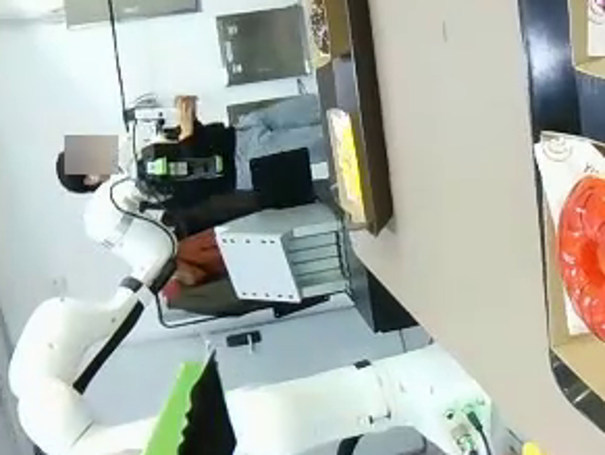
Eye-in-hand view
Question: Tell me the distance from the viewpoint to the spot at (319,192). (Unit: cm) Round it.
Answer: 269

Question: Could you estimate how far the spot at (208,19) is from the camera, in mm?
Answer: 4263

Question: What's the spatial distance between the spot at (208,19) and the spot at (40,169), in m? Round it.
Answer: 1.32

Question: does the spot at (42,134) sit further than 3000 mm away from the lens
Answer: yes

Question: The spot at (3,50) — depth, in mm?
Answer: 4150

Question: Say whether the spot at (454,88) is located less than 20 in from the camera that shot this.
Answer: no

